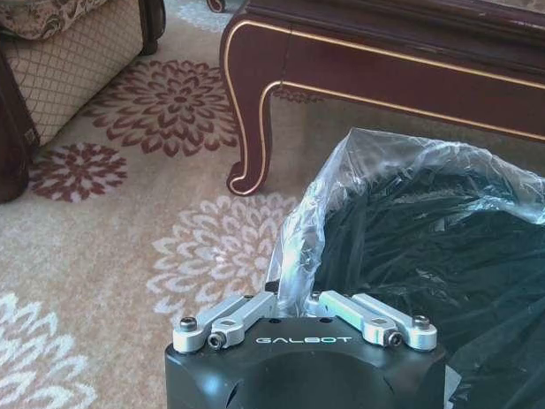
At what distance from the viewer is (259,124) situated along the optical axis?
0.725 metres

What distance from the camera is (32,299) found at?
0.610 meters

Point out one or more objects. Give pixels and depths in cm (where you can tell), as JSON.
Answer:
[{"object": "trash bin", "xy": [432, 265]}, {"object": "dark wood table", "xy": [414, 52], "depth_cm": 57.6}, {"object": "floral carpet", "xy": [105, 238], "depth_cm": 72.1}, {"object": "plastic liner bag", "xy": [393, 181]}]

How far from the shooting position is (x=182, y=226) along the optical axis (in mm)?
774

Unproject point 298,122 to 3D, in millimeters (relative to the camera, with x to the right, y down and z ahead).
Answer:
(87, -270, 1147)

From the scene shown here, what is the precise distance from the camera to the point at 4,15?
2.058 ft

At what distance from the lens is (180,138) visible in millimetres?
995

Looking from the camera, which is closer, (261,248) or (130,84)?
(261,248)

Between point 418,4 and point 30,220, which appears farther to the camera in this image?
point 30,220

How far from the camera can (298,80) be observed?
642 millimetres

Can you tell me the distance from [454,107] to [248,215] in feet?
1.577

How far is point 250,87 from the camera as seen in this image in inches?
26.28

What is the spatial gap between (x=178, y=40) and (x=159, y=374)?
4.366 ft

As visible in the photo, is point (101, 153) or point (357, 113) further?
point (357, 113)

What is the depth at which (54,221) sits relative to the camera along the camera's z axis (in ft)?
2.399

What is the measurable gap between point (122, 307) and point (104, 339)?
0.199ft

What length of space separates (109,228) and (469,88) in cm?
75.0

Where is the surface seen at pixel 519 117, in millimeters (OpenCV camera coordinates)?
(455, -159, 633)
